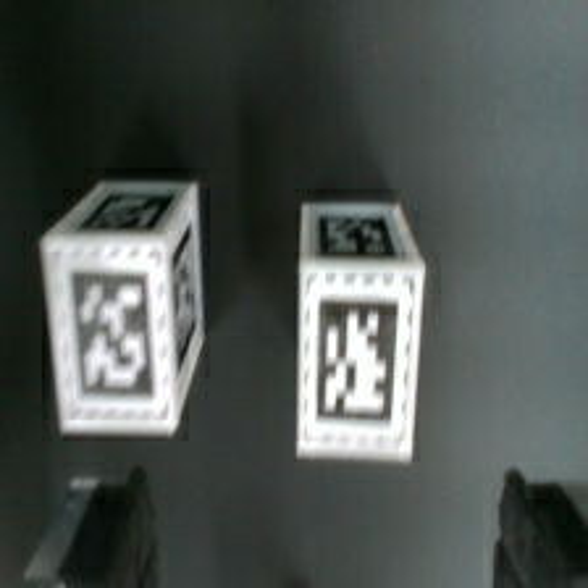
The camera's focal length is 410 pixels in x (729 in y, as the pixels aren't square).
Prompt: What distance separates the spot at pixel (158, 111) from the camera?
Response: 0.127 metres

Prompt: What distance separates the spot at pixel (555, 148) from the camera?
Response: 0.127 metres

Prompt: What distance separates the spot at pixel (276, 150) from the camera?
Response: 0.129 metres

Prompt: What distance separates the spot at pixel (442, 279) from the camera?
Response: 0.136 metres

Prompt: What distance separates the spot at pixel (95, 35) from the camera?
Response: 0.123 metres

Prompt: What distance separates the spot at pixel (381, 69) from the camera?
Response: 0.124 metres

